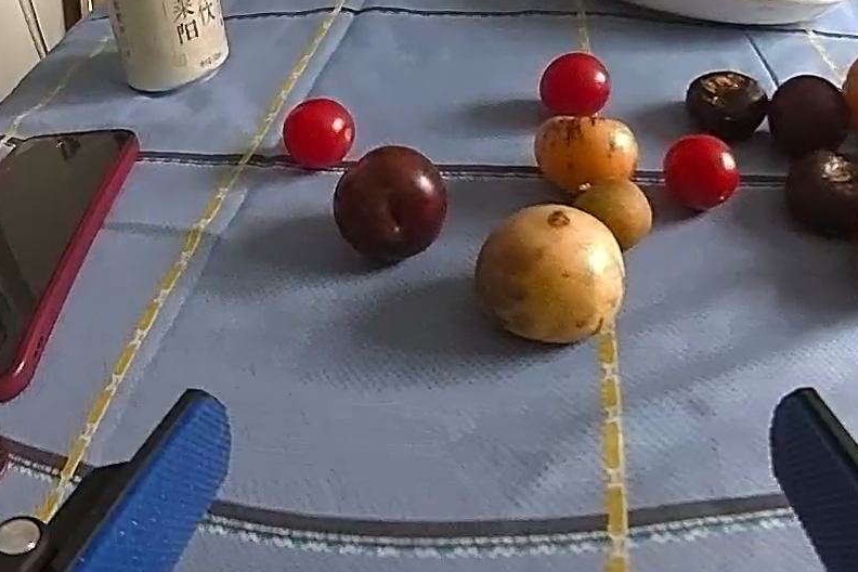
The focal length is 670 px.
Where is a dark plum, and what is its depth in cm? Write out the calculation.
Pixel: (390, 204)
Endpoints: (347, 244), (434, 166)
Size in the image = sqrt((434 - 347)^2 + (244 - 166)^2) = 117 px
True size ≈ 4.0 cm
Distance = focal length * true size / size in the image = 670 * 4.0 / 117 = 22.9 cm
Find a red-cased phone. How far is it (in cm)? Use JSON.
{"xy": [16, 247], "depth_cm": 22.6}
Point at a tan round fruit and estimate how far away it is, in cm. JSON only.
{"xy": [549, 271], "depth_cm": 19.0}
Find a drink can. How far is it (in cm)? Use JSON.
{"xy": [165, 3], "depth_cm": 30.5}
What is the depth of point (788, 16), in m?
0.372
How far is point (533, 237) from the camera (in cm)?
19.5
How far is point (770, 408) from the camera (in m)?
0.175
